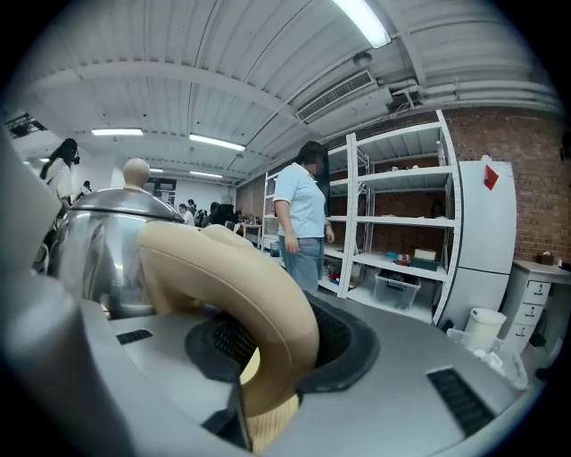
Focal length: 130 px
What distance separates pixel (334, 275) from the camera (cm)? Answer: Approximately 167.6 cm.
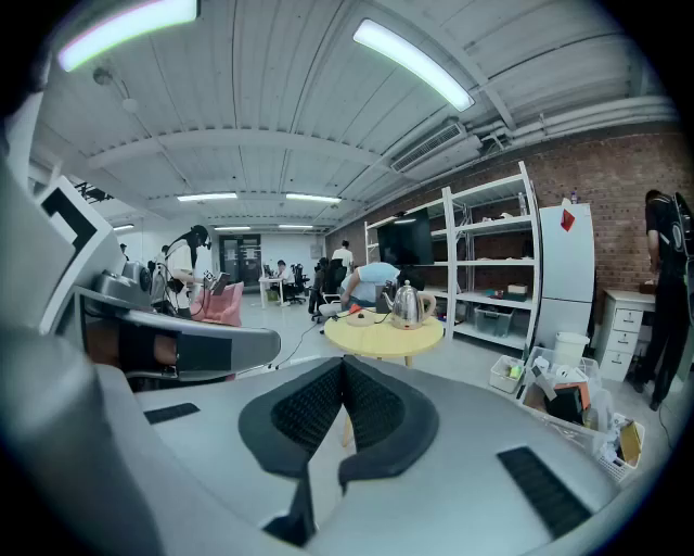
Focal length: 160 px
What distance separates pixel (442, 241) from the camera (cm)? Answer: Approximately 255.2 cm.
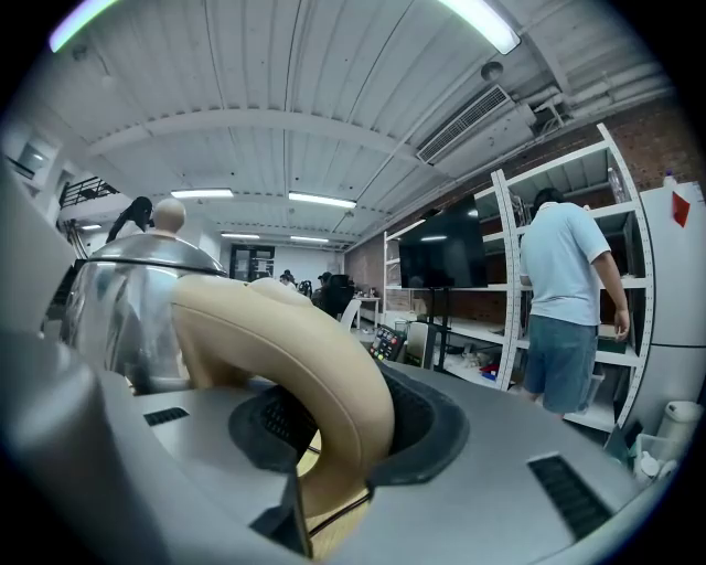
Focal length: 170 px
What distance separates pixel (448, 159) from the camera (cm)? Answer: Approximately 162.5 cm.
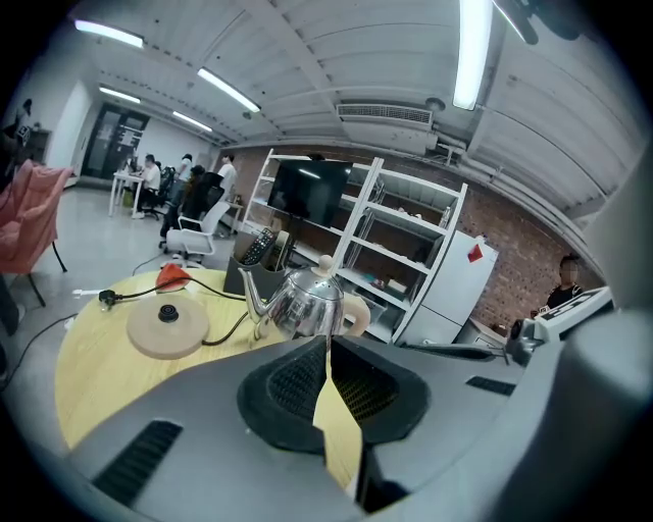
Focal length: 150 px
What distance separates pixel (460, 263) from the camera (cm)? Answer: Approximately 122.7 cm.
